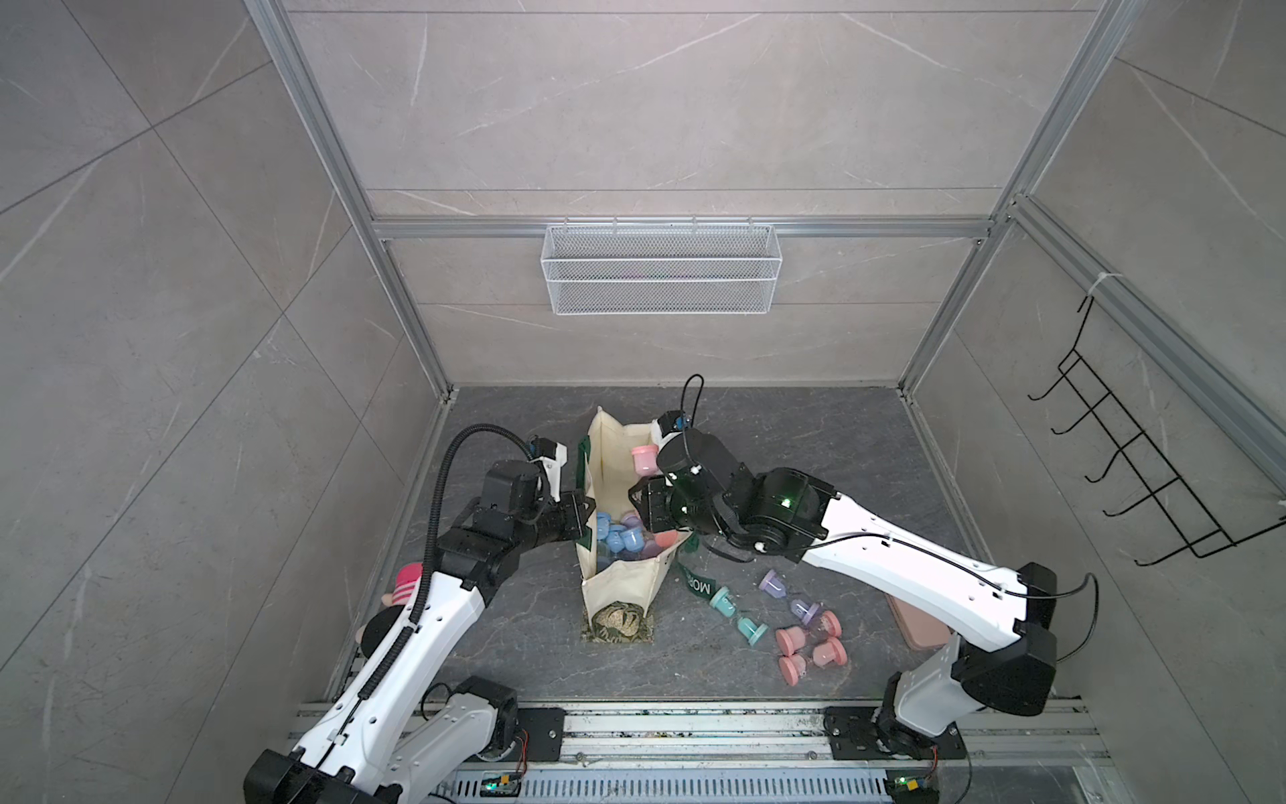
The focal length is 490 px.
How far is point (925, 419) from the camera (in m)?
1.238
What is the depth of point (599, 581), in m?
0.680
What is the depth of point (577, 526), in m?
0.669
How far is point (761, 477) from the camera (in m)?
0.530
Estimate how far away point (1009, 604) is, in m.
0.418
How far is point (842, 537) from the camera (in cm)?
44.8
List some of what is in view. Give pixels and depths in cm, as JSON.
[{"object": "aluminium base rail", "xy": [842, 742], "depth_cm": 74.3}]
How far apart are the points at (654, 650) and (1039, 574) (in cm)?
58.6
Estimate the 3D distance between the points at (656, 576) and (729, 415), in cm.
54.7
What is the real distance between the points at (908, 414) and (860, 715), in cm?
72.7
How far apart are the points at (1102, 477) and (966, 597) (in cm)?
50.6
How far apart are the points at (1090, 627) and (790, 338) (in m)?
0.812
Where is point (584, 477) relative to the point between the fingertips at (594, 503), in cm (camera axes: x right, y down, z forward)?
-2.3, -3.7, 4.6
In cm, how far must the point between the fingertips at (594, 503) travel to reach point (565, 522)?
10.4
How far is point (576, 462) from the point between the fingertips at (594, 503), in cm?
10.5
